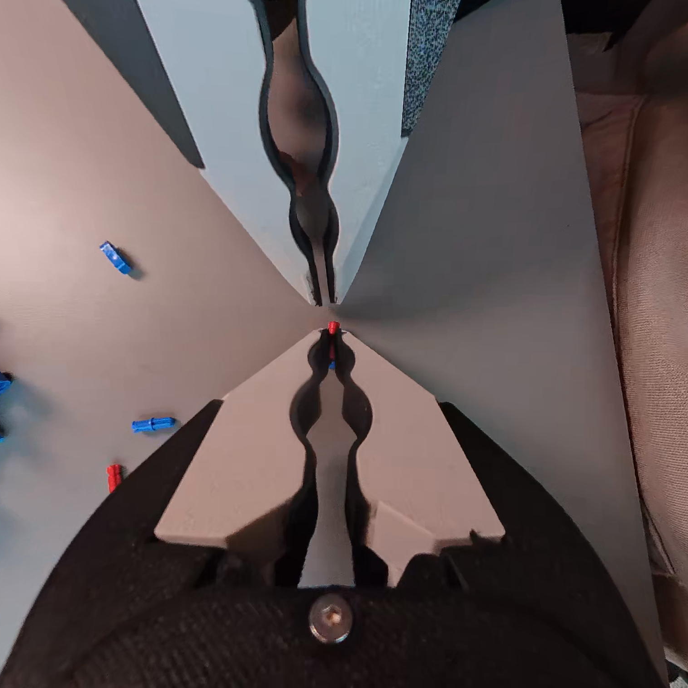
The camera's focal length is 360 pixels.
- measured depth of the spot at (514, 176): 0.177 m
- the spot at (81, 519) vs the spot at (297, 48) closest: the spot at (81, 519)
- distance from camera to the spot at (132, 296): 0.159 m
